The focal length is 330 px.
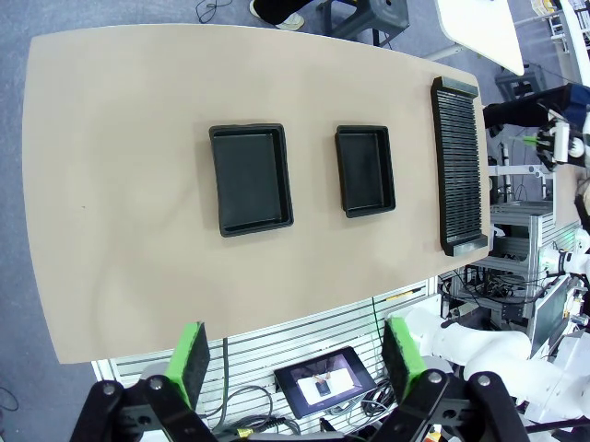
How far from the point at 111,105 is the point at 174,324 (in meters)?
0.403

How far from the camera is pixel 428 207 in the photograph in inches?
32.16

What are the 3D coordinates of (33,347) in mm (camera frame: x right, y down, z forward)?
(-1199, 561, 1103)

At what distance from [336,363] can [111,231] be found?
2.172 feet

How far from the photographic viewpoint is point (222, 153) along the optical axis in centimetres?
57.3

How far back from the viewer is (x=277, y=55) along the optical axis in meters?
0.602

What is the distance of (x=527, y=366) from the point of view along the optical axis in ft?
1.946

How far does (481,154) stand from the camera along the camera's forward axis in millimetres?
913

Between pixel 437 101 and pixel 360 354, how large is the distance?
29.69 inches

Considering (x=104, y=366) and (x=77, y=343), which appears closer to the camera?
(x=77, y=343)

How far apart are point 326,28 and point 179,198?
4.855 feet

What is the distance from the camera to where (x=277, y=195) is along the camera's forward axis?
0.626 m

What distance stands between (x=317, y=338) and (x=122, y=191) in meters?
0.619

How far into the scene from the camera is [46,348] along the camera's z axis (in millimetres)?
1134

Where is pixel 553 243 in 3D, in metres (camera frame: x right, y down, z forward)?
(1.471, 0.105, 1.491)

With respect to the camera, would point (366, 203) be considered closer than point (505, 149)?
Yes

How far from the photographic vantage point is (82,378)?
1.217 meters

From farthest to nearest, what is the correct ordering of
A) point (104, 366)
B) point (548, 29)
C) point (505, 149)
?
point (548, 29) > point (505, 149) > point (104, 366)

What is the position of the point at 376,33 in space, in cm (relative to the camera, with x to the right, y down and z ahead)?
(42.1, -99.8, 149.9)

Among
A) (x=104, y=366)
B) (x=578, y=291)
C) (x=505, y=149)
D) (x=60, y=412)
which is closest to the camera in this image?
(x=104, y=366)

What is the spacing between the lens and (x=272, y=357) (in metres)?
0.807

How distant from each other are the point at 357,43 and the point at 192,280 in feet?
2.048
